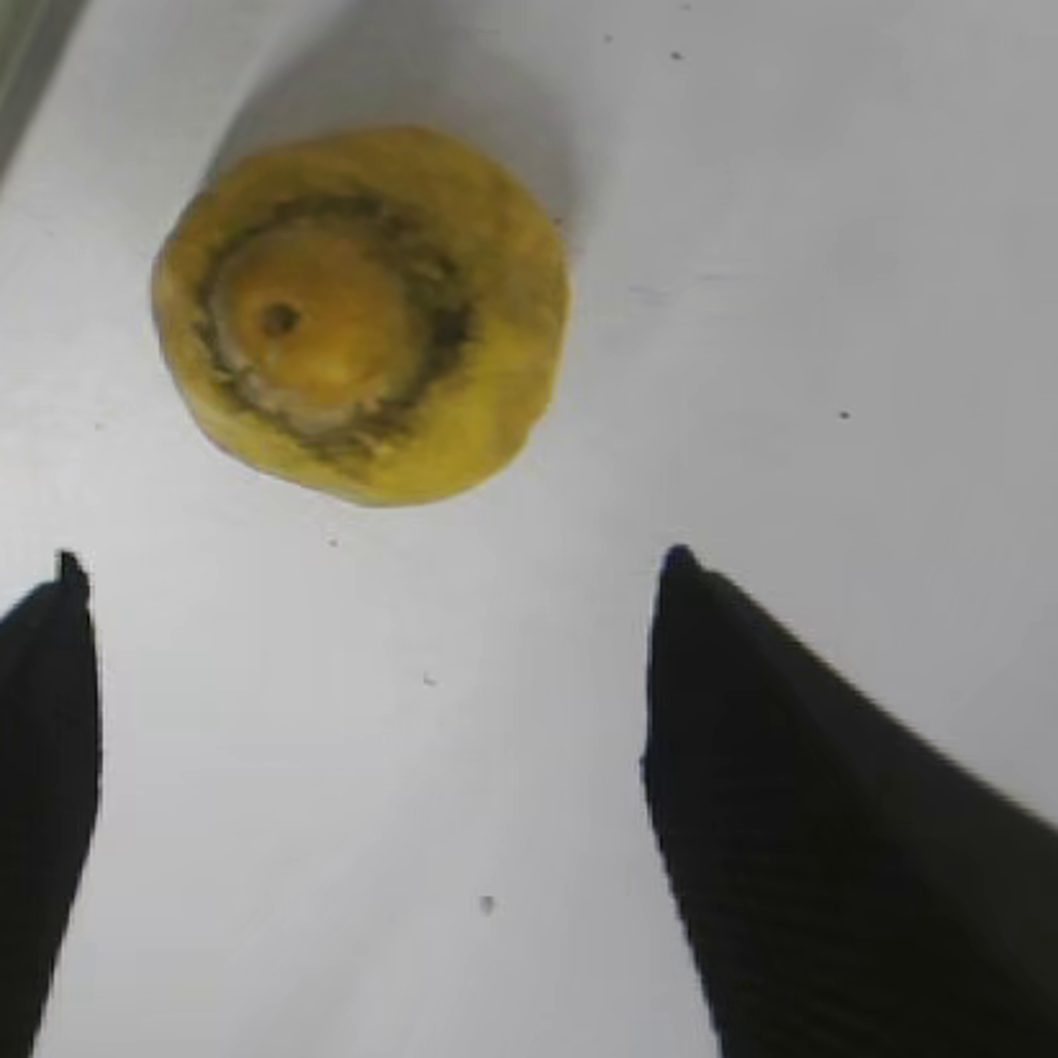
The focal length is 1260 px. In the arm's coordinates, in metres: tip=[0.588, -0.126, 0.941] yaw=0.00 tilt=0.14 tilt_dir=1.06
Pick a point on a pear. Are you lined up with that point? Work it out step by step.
Pear: at (363, 314)
Spot straight below the gripper: (332, 423)
Offset right in the image ≈ 0.005 m
Offset up in the image ≈ 0.017 m
Image right, in the arm's axes = (cos(yaw), sin(yaw)) = (cos(0.00), sin(0.00)) = (1.000, 0.000)
Image up, in the arm's axes = (-sin(yaw), cos(yaw)) = (0.000, 1.000)
Move = offset right * image right + offset up * image up = 0.005 * (1.000, 0.000) + 0.017 * (0.000, 1.000) = (0.005, 0.017) m
Goal = tip + move = (0.588, -0.126) + (0.005, 0.017) = (0.593, -0.109) m
Distance to move = sqrt(0.005^2 + 0.017^2) = 0.018 m
Lined up (within 0.02 m)? 0.018 < 0.02, so yes
